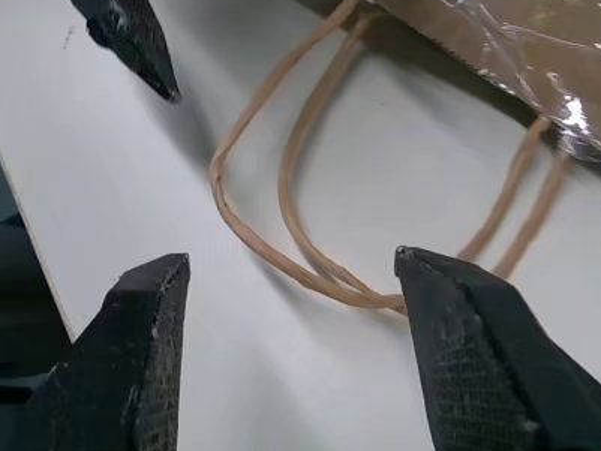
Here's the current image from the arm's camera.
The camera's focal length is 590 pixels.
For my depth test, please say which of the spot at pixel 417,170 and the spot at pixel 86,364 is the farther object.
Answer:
The spot at pixel 417,170
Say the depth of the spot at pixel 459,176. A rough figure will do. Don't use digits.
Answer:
Eighteen centimetres
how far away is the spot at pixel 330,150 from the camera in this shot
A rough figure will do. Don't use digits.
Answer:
Nineteen centimetres
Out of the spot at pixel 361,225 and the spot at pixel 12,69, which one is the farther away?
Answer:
The spot at pixel 12,69
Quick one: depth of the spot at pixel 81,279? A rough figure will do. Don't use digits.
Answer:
Seventeen centimetres
